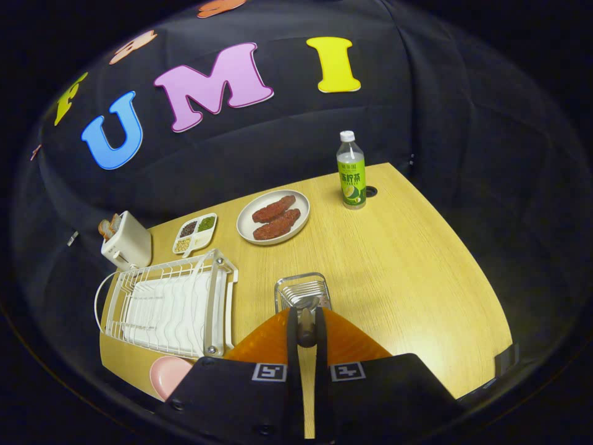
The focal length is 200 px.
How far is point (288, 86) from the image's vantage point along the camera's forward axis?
1.662ft

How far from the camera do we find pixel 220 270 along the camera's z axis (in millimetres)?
407

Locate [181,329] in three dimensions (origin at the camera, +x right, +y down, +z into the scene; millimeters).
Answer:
(-243, 247, 314)

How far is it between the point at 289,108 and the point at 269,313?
65.5 centimetres

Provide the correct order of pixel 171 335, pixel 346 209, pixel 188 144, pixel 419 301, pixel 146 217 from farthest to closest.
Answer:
pixel 146 217
pixel 188 144
pixel 346 209
pixel 171 335
pixel 419 301

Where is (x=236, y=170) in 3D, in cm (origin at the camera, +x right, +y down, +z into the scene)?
(-21.4, -21.4, 68.2)

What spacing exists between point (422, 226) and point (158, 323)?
664 millimetres

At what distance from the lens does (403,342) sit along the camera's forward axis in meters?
0.221

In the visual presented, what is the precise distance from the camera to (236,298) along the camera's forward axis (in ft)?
1.204

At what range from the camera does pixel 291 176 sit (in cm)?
73.9

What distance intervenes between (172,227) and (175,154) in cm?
30.4

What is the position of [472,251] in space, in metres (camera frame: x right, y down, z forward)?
(0.775, 0.139, 0.633)

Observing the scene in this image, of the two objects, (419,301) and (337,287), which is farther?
(337,287)

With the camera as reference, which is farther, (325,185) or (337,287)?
(325,185)

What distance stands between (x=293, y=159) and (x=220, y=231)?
38.1cm

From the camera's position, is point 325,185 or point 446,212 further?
point 446,212

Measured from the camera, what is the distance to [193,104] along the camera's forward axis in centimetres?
47.8

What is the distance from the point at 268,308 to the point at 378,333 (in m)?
0.197

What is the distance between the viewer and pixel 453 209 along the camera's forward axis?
26.98 inches

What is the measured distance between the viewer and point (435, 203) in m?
0.788

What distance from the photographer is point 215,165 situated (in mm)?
652

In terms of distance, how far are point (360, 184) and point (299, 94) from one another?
16.36 inches

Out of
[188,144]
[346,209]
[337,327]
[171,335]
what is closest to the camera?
[337,327]
